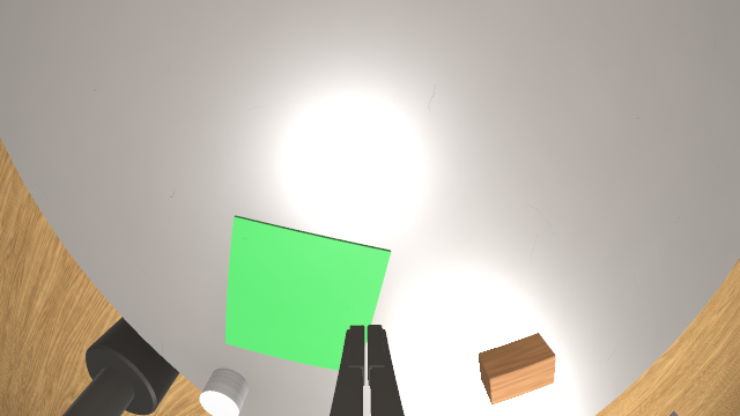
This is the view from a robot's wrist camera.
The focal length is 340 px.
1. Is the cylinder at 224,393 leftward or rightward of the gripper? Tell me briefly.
Looks like left.
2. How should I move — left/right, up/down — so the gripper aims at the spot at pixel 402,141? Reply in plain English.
2.3 cm right and 6.6 cm up to line up with the spot at pixel 402,141.
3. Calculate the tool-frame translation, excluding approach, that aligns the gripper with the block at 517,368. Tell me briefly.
Adjust 11.1 cm right and 8.8 cm down.
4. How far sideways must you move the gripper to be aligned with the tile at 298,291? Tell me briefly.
Something like 4.6 cm left.
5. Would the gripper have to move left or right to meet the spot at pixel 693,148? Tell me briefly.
Right for the spot at pixel 693,148.
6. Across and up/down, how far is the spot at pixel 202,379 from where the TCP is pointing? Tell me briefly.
Approximately 14.6 cm left and 13.3 cm down.
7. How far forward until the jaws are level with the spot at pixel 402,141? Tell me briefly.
Roughly 10.0 cm.
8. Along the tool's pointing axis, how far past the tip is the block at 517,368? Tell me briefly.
About 6.1 cm, forward only.
